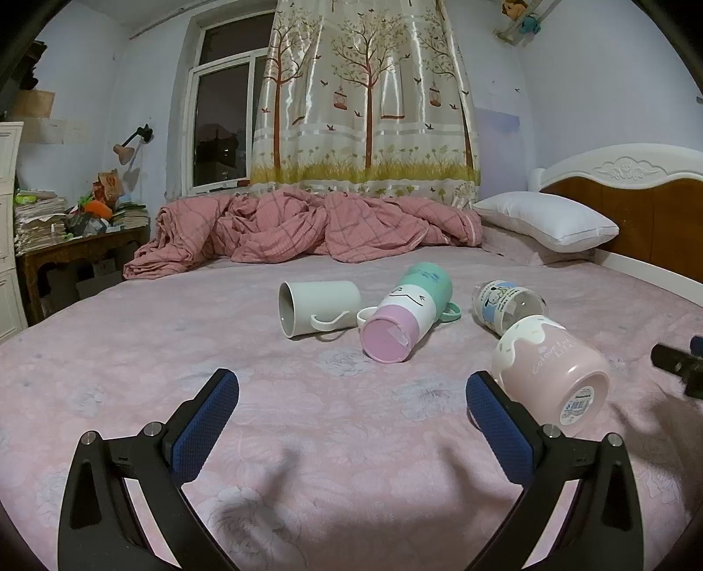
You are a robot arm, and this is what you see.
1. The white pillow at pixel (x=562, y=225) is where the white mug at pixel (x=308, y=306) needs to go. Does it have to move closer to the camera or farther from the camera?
Farther.
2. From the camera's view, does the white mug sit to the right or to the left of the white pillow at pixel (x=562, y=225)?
Left.
